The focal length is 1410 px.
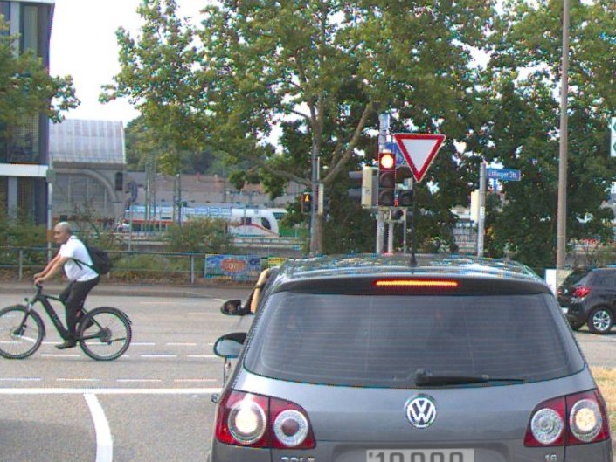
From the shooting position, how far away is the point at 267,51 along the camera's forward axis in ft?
141

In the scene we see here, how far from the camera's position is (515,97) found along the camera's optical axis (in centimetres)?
4728

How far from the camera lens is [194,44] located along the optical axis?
4444 centimetres

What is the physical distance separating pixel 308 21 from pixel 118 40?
5.91 meters

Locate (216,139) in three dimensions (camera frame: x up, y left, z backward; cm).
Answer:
(262, 269, -4360)

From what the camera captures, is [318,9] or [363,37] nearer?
[363,37]

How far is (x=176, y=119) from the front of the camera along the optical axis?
1712 inches

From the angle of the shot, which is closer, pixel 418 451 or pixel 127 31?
pixel 418 451

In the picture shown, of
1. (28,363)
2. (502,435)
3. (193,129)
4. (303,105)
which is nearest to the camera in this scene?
(502,435)

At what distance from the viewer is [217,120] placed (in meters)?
45.4

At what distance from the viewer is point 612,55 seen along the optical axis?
43462 millimetres

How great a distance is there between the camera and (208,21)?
43122 millimetres

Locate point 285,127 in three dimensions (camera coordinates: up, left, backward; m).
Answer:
(3.19, 0.71, -46.58)

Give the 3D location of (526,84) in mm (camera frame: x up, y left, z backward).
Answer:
(4828, -7485, -48258)

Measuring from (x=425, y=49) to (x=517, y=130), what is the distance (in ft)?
13.0

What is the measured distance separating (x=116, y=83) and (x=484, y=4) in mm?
11255

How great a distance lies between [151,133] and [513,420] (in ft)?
132

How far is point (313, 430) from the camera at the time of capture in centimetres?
540

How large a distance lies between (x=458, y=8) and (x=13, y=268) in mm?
15069

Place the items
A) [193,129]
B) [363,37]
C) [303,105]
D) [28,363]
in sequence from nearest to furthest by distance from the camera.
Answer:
[28,363] → [363,37] → [193,129] → [303,105]

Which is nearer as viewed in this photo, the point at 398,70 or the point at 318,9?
the point at 398,70

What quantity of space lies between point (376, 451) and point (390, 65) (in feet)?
128

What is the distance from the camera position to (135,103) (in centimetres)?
4409
